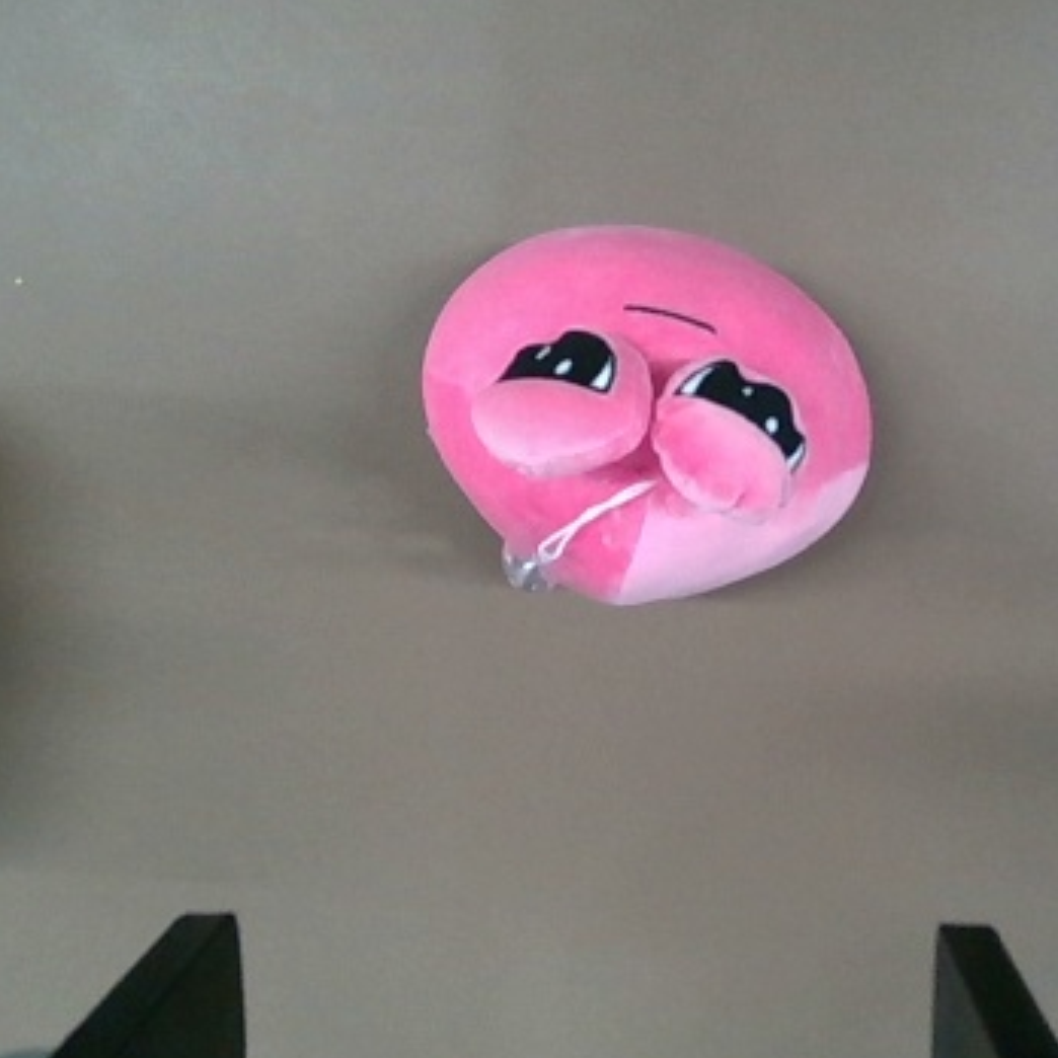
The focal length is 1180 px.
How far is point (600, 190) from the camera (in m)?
0.543
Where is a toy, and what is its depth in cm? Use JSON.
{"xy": [649, 405], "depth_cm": 39.9}
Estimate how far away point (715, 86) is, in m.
0.533
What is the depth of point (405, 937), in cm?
63.0
